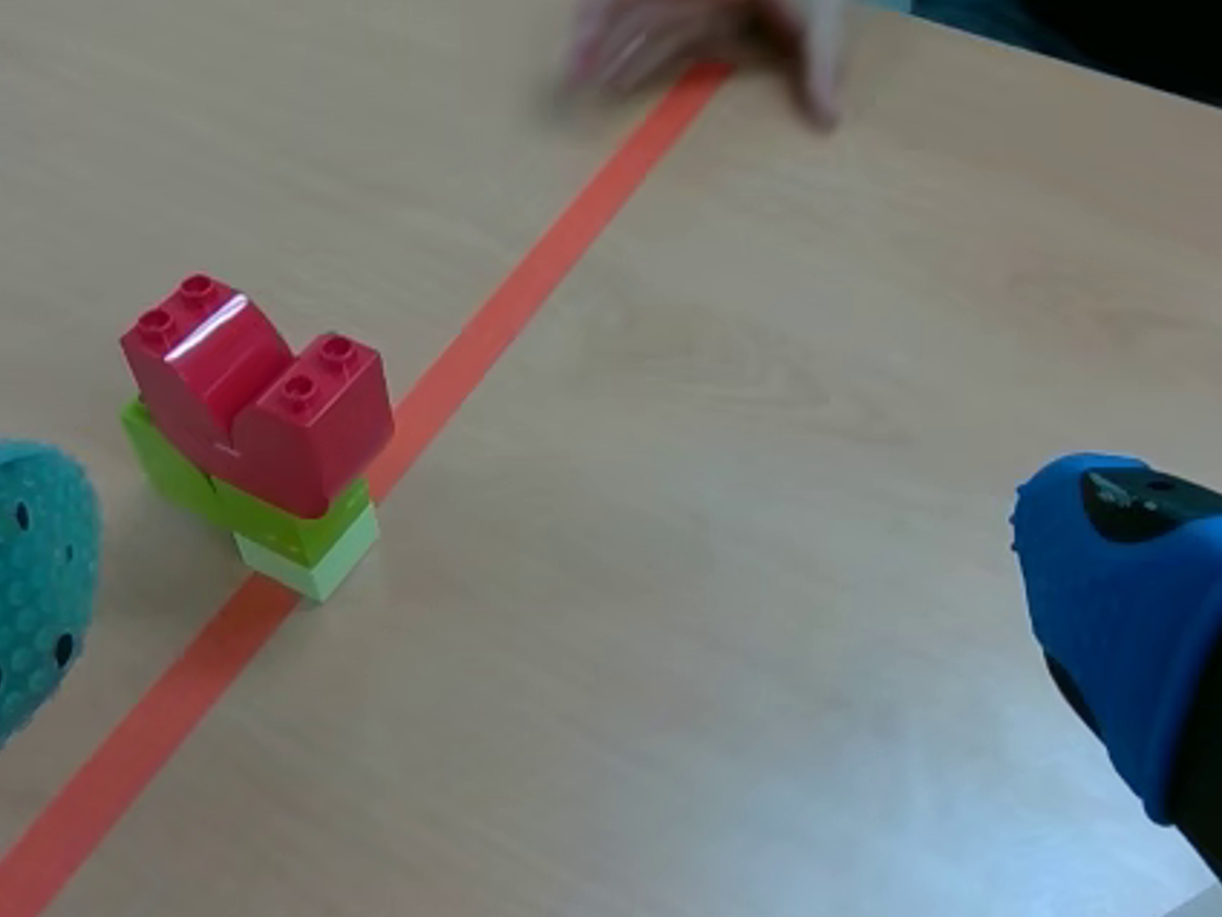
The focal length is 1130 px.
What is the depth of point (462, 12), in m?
0.58
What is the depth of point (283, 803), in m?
0.32
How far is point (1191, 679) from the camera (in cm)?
9.3
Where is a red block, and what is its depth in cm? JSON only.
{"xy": [272, 422], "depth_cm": 29.1}
